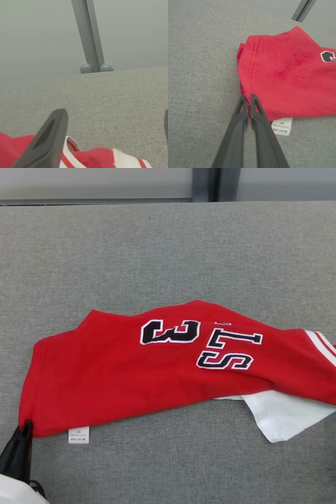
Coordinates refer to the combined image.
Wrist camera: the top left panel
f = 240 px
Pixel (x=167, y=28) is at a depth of 25.0 inches.
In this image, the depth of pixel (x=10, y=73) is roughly 33.3 inches.
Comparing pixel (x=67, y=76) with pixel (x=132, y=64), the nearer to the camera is pixel (x=67, y=76).
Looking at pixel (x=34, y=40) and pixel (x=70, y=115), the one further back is pixel (x=34, y=40).
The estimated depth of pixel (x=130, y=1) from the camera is 24.6 inches.
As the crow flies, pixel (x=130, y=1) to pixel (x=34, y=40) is 12.4 inches.
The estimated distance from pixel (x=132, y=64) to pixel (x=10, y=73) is 16.3 inches.
